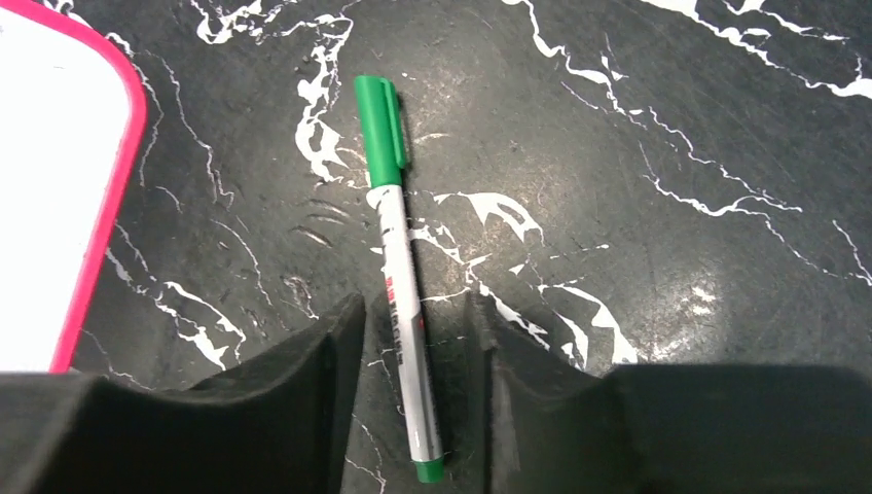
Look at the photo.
Operator: how far ahead along the gripper direction is the small green plastic cap near [373, 87]
A rough figure will do. Use a full sentence.
Robot: Along where the gripper points, the separation between its tips and the small green plastic cap near [373, 87] is 6cm.
Operator: Say whether the small green plastic cap near [373, 87] is left of the gripper. Yes or no?
Robot: yes
